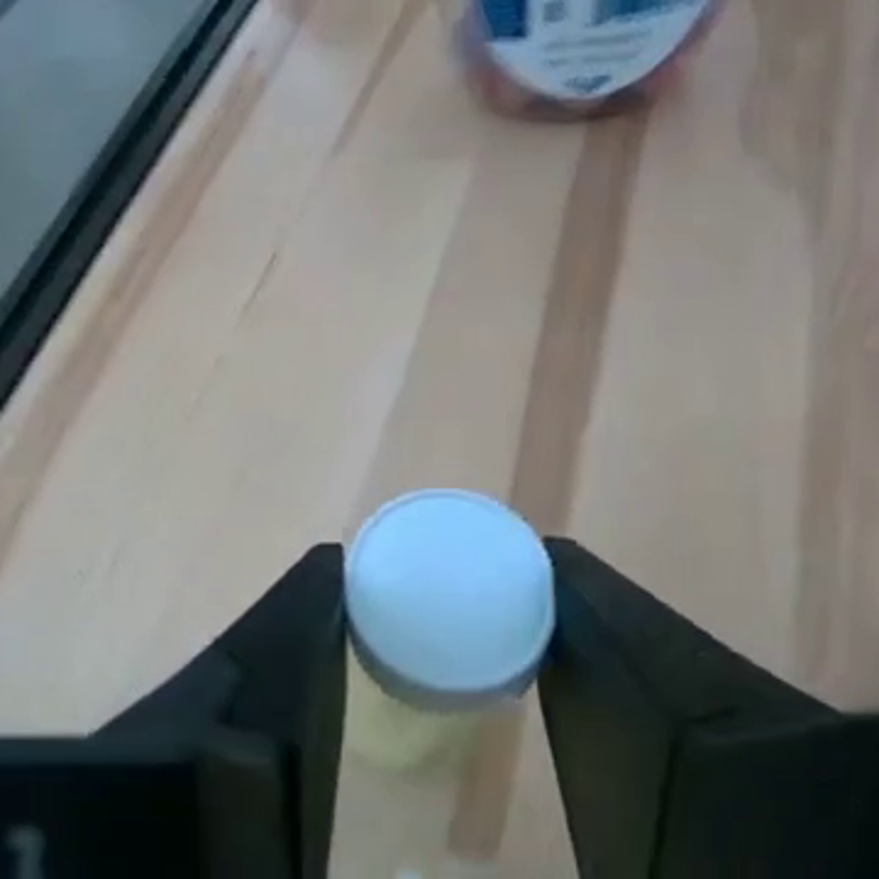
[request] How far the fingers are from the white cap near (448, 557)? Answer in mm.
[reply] Something like 14 millimetres.
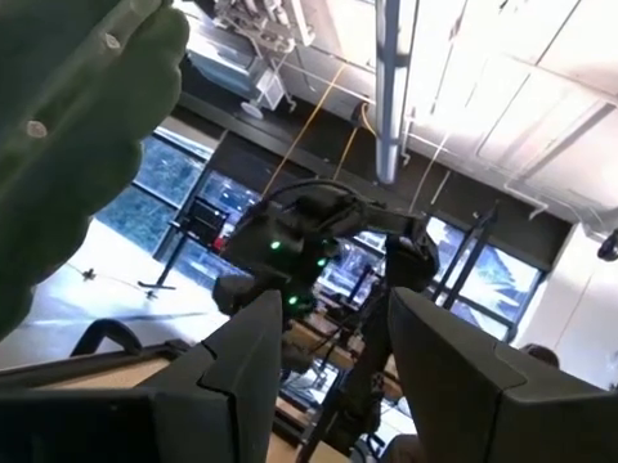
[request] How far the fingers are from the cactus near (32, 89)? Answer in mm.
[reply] Something like 101 millimetres.
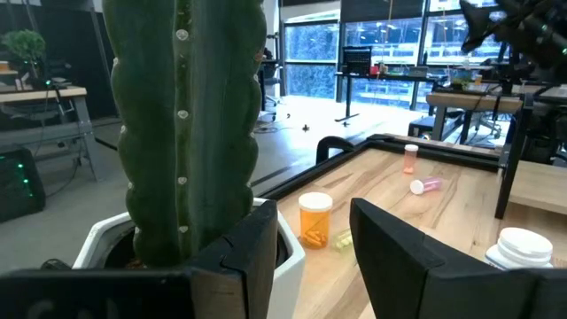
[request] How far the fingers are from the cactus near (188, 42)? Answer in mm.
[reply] Something like 80 millimetres.
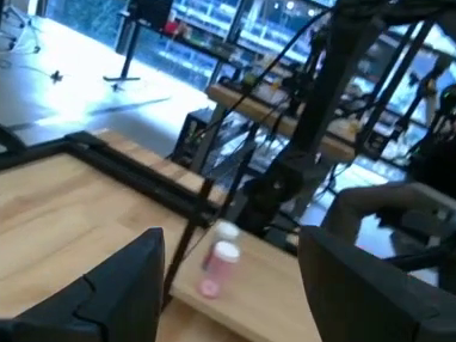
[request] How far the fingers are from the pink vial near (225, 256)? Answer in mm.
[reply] Something like 302 millimetres.
